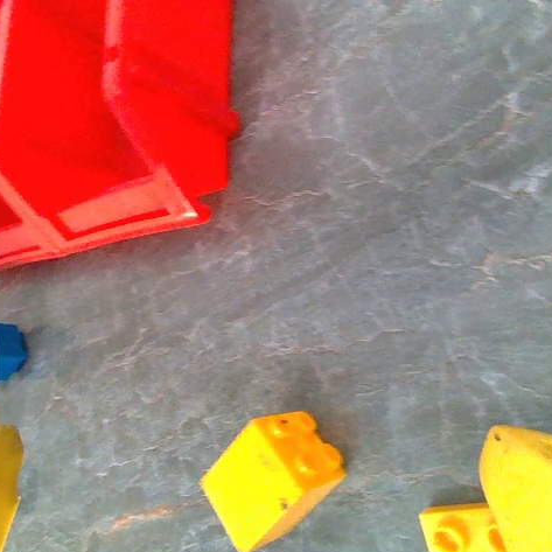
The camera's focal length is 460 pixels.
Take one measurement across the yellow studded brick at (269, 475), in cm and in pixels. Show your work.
Actual span ≈ 4.9 cm
Endpoints: (219, 516), (319, 436)
Span in pixels = √((319 - 219)² + (516 - 436)²) = 128 px
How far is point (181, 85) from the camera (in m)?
0.199
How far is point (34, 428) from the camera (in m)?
0.330
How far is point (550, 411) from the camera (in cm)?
13.8
